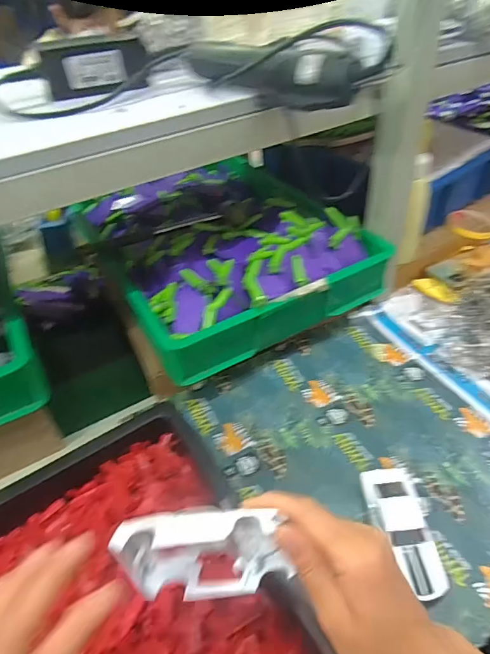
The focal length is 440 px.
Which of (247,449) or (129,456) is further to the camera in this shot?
(247,449)

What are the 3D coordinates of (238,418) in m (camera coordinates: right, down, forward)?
(-0.009, 0.125, 0.596)

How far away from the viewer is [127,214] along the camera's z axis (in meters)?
0.843

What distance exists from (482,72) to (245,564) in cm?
146.1

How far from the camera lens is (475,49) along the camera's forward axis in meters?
0.585

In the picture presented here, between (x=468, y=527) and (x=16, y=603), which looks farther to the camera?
(x=468, y=527)

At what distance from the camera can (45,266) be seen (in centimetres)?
89.3

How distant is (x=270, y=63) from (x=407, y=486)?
18.24 inches

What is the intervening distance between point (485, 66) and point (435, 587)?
1385 mm

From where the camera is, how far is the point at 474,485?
1.676ft

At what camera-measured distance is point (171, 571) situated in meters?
0.327

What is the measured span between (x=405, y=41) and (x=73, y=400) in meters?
0.721

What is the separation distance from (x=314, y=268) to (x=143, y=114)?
0.937ft

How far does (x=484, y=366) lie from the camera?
2.101ft

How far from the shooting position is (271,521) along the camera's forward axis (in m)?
0.273

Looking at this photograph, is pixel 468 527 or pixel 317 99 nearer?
pixel 317 99

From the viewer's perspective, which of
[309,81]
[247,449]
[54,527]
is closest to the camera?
[309,81]

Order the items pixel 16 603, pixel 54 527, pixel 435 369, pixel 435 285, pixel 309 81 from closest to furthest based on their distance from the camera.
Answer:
pixel 16 603
pixel 309 81
pixel 54 527
pixel 435 369
pixel 435 285

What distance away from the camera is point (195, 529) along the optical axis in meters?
0.289

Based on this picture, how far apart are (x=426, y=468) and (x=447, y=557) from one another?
102mm

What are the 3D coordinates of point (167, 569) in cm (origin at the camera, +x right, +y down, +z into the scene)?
(-5.8, 18.2, 32.7)

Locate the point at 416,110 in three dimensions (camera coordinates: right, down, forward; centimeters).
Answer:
(21.3, -26.8, 54.1)

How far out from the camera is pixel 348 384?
2.077ft
